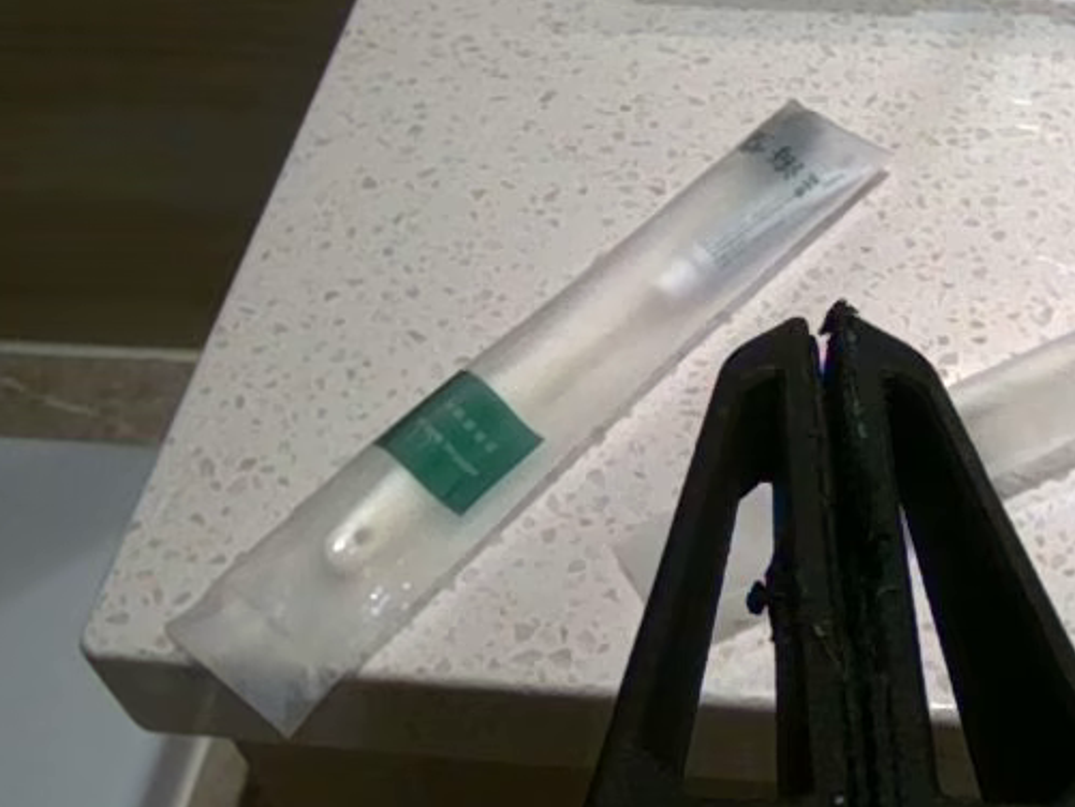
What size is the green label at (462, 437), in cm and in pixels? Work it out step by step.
Actual size ≈ 2.6 cm
Opposite edges: (418, 480), (500, 402)
Size in the image = √((500 − 418)² + (480 − 402)²) = 113 px
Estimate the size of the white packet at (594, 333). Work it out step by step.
Actual size ≈ 20.9 cm
Opposite edges: (226, 682), (823, 118)
Size in the image = √((823 − 226)² + (682 − 118)²) = 821 px
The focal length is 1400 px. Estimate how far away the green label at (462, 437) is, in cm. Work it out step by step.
Distance = focal length × actual size / size in the image = 1400 × 2.6 / 113 = 32.2 cm
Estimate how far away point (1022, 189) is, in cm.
38.2
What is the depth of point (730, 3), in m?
0.44
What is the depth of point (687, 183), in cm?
37.3
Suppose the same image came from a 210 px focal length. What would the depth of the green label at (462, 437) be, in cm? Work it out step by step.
Distance = focal length × actual size / size in the image = 210 × 2.6 / 113 = 4.8 cm
